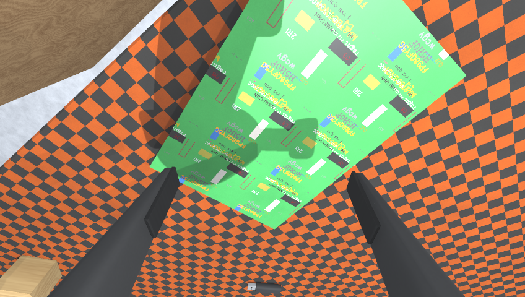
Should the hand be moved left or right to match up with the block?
Left
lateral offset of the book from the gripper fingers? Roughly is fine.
Right: 1 inch
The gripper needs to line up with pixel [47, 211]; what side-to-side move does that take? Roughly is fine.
Left: 10 inches
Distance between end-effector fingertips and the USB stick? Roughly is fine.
Approximately 12 inches
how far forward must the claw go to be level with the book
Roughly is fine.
Approximately 3 inches
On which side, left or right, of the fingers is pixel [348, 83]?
Right
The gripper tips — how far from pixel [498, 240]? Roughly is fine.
Approximately 14 inches
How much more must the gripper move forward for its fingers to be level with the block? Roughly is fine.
Approximately 2 inches
